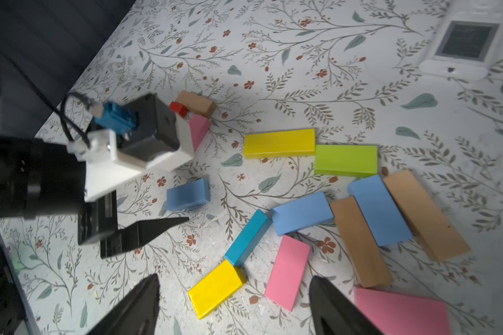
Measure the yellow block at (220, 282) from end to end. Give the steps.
Physical span ≈ 6.3 cm
Endpoints: (193, 306), (238, 268)
Span in the image = √((238 - 193)² + (306 - 268)²) = 59 px
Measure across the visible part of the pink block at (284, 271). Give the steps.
Physical span ≈ 2.9 cm
Endpoints: (272, 268), (301, 277)
Span in the image = √((301 - 272)² + (277 - 268)²) = 30 px
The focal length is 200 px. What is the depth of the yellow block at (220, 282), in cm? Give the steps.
Depth = focal length × physical span / span in the image = 200 × 6.3 / 59 = 21.4 cm
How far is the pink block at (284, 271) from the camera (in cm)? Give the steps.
Depth = focal length × physical span / span in the image = 200 × 2.9 / 30 = 19.3 cm
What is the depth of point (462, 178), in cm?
18.9
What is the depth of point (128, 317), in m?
0.07
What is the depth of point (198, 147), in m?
0.31
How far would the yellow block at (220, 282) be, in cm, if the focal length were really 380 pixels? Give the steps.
Depth = focal length × physical span / span in the image = 380 × 6.3 / 59 = 40.6 cm
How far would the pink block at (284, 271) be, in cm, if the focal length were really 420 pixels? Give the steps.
Depth = focal length × physical span / span in the image = 420 × 2.9 / 30 = 40.6 cm
